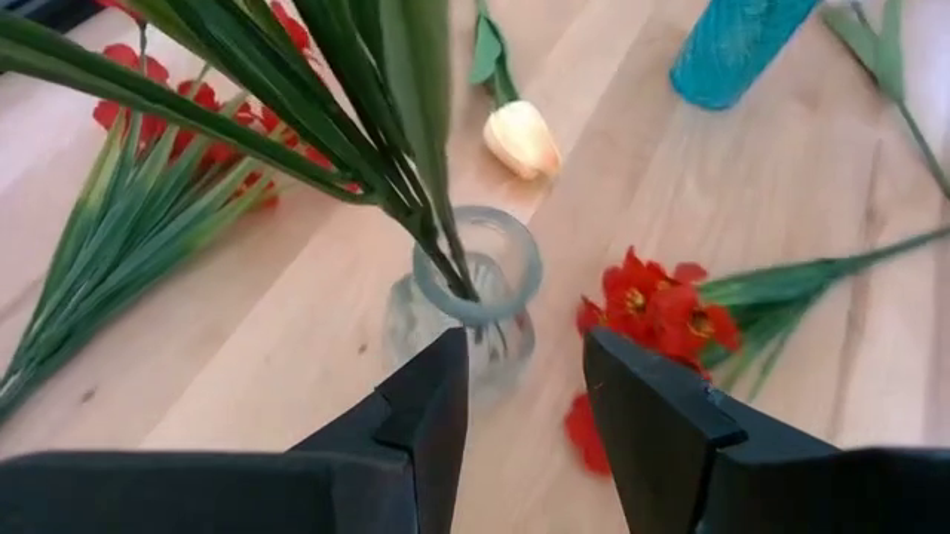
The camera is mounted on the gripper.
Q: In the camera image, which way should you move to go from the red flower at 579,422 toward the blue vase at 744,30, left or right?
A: right
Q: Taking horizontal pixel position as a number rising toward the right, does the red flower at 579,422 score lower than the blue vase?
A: yes
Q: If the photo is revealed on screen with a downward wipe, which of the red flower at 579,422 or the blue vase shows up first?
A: the blue vase
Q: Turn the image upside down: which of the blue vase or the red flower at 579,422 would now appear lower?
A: the blue vase
